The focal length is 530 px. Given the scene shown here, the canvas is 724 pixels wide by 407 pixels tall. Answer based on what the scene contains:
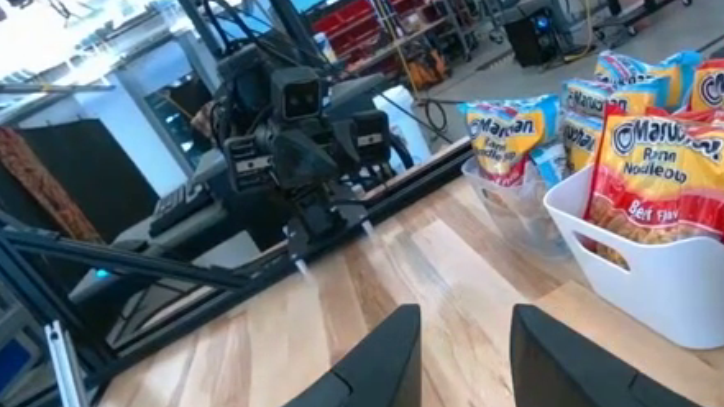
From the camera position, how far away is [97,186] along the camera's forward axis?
135.93 inches

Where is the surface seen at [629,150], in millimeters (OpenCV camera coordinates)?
(170, -34, 323)

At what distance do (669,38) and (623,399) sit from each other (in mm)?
3547

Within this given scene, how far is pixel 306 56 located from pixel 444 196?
0.761 feet

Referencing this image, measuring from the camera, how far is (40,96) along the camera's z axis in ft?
14.18

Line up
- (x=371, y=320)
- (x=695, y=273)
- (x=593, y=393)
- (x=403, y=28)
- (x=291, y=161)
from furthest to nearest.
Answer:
(x=403, y=28) → (x=291, y=161) → (x=371, y=320) → (x=695, y=273) → (x=593, y=393)

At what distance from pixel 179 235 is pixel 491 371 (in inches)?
47.36

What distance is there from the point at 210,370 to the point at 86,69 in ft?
15.16

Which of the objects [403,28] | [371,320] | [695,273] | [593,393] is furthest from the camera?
[403,28]

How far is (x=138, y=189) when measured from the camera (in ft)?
12.29

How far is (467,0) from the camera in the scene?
4407 mm

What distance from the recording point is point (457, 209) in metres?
0.60

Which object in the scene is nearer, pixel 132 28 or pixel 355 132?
pixel 355 132

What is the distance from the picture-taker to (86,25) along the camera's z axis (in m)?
4.46

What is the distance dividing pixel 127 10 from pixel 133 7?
0.188 feet

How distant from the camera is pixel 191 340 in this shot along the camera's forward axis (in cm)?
64.0

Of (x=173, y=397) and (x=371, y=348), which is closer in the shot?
(x=371, y=348)

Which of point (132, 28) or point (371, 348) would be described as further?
point (132, 28)

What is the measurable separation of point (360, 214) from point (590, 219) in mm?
387

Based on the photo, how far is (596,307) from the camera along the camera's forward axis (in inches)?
13.44

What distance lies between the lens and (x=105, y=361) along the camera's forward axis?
716mm

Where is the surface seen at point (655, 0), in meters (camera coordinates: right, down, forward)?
(2.153, -1.489, 3.758)

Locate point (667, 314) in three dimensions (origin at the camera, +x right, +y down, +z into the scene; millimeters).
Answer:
(171, 62, 278)
